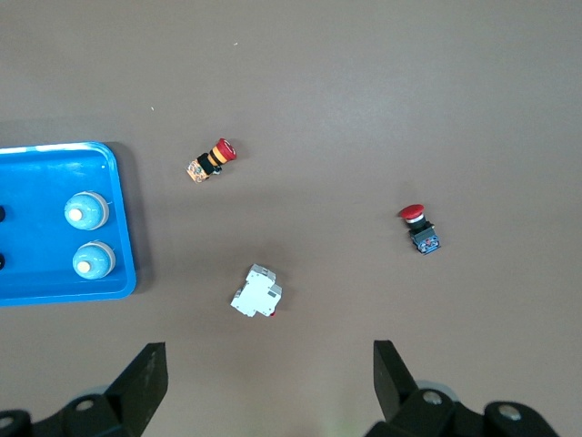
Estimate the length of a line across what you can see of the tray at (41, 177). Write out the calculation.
Actual span ~ 26.5 cm
Edges: (58, 145), (68, 302)
Span in the image = sqrt((68 - 58)**2 + (302 - 145)**2) = 157 px
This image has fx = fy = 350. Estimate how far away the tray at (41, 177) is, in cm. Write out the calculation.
Depth = focal length * actual span / span in the image = 350 * 26.5 / 157 = 59.1 cm
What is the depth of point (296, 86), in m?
0.551
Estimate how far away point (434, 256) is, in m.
0.603
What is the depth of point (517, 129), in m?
0.556
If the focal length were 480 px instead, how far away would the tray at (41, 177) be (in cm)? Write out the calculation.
Depth = focal length * actual span / span in the image = 480 * 26.5 / 157 = 81.0 cm
